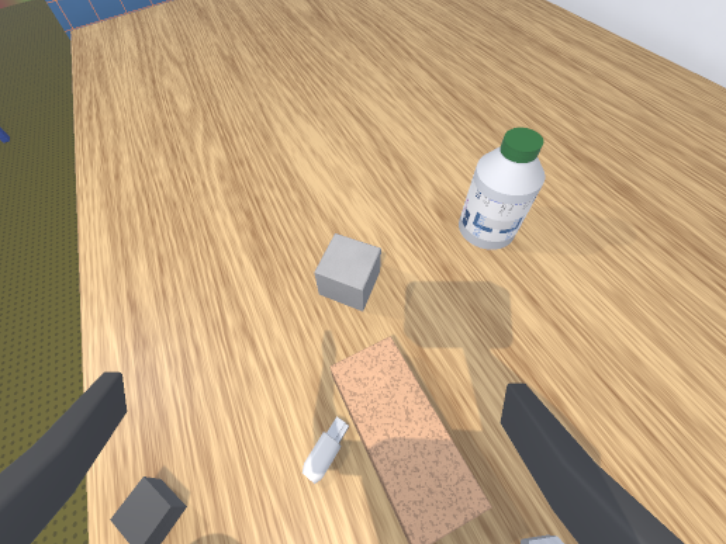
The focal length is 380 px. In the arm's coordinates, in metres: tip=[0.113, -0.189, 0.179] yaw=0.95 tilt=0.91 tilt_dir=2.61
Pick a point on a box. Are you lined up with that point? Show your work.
Box: pixel (408, 444)
Spot straight below the gripper: (348, 473)
Gap right in the picture: about 0.044 m
Gap up in the picture: about 0.016 m
Picture right, in the arm's axes = (cos(yaw), sin(yaw)) = (cos(0.95), sin(0.95)) = (0.582, 0.813)
Picture up, in the arm's axes = (-sin(yaw), cos(yaw)) = (-0.813, 0.582)
Move = gap right * picture right + gap up * picture up = 0.044 * (0.582, 0.813) + 0.016 * (-0.813, 0.582) = (0.013, 0.045) m
Goal = tip + move = (0.113, -0.189) + (0.013, 0.045) = (0.126, -0.144) m
Distance to move = sqrt(0.013^2 + 0.045^2) = 0.047 m
Lined up (within 0.02 m)? 0.047 >= 0.02, so no
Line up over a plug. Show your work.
Plug: pixel (324, 451)
Spot straight below the gripper: (348, 473)
Gap right in the picture: about -0.018 m
Gap up in the picture: about 0.013 m
Picture right, in the arm's axes = (cos(yaw), sin(yaw)) = (cos(0.95), sin(0.95)) = (0.582, 0.813)
Picture up, in the arm's axes = (-sin(yaw), cos(yaw)) = (-0.813, 0.582)
Move = gap right * picture right + gap up * picture up = -0.018 * (0.582, 0.813) + 0.013 * (-0.813, 0.582) = (-0.021, -0.007) m
Goal = tip + move = (0.113, -0.189) + (-0.021, -0.007) = (0.092, -0.196) m
Distance to move = sqrt((-0.021)^2 + (-0.007)^2) = 0.022 m
Lined up before moving (within 0.02 m)? 0.022 >= 0.02, so no
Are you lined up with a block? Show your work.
Block: pixel (348, 272)
Spot straight below the gripper: (348, 473)
Gap right in the picture: about 0.006 m
Gap up in the picture: about 0.150 m
Picture right, in the arm's axes = (cos(yaw), sin(yaw)) = (cos(0.95), sin(0.95)) = (0.582, 0.813)
Picture up, in the arm's axes = (-sin(yaw), cos(yaw)) = (-0.813, 0.582)
Move = gap right * picture right + gap up * picture up = 0.006 * (0.582, 0.813) + 0.150 * (-0.813, 0.582) = (-0.118, 0.092) m
Goal = tip + move = (0.113, -0.189) + (-0.118, 0.092) = (-0.005, -0.097) m
Distance to move = sqrt((-0.118)^2 + 0.092^2) = 0.150 m
Lined up (within 0.02 m)? 0.150 >= 0.02, so no
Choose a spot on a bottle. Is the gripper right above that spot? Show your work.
Bottle: pixel (502, 190)
Spot straight below the gripper: (348, 473)
Gap right in the picture: about 0.143 m
Gap up in the picture: about 0.203 m
Picture right, in the arm's axes = (cos(yaw), sin(yaw)) = (cos(0.95), sin(0.95)) = (0.582, 0.813)
Picture up, in the arm's axes = (-sin(yaw), cos(yaw)) = (-0.813, 0.582)
Move = gap right * picture right + gap up * picture up = 0.143 * (0.582, 0.813) + 0.203 * (-0.813, 0.582) = (-0.082, 0.234) m
Goal = tip + move = (0.113, -0.189) + (-0.082, 0.234) = (0.031, 0.045) m
Distance to move = sqrt((-0.082)^2 + 0.234^2) = 0.248 m
Lined up (within 0.02 m)? 0.248 >= 0.02, so no
